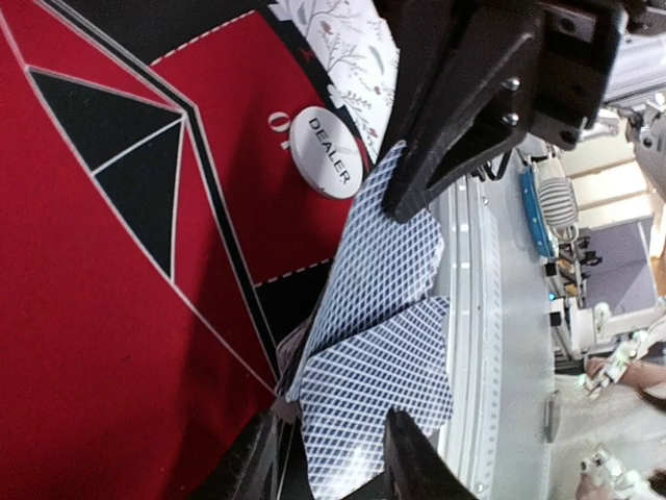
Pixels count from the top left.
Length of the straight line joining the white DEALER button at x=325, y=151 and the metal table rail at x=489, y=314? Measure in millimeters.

The distance is about 230 mm.

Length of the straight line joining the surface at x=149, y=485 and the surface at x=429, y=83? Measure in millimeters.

The distance is about 150 mm.

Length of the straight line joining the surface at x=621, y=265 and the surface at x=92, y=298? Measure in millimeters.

The distance is about 4025 mm.

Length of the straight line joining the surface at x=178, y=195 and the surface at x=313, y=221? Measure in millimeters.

The distance is about 61 mm.

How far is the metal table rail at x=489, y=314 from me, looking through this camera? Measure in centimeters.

30.0 cm, roughly.

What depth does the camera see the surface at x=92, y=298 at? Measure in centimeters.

Maybe 7.9 cm.

